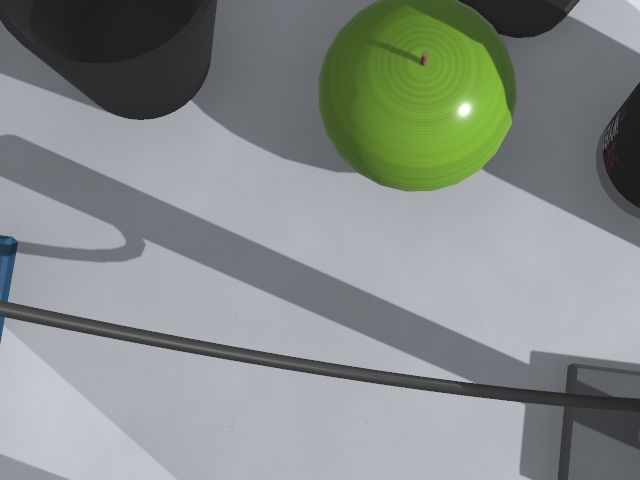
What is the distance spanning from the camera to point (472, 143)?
0.51 m

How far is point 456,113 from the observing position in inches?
19.83

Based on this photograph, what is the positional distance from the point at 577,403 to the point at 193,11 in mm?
262

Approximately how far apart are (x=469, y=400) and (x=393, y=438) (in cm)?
3.7

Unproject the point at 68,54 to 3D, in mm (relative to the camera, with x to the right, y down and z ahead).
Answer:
(-110, -81, 562)

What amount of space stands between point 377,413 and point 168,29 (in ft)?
0.64

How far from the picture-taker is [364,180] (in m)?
0.57

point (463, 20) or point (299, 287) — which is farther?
point (299, 287)

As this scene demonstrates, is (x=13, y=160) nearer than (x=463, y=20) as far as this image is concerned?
No

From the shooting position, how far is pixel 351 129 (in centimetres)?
51.5

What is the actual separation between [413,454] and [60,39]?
0.23m

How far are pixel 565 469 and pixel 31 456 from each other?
226 millimetres

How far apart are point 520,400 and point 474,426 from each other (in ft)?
0.41

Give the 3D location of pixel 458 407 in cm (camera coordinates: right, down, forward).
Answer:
(6.0, 7.2, 55.3)

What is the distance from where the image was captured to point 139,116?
56.9cm

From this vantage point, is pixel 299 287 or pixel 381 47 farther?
pixel 299 287

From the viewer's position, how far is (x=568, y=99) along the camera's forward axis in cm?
57.9

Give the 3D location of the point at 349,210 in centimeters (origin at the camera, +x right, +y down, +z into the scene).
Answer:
(1.3, -1.3, 56.9)

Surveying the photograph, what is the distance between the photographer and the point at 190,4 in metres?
0.57

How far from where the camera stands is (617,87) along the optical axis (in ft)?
1.90

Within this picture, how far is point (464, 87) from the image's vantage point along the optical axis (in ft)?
1.65
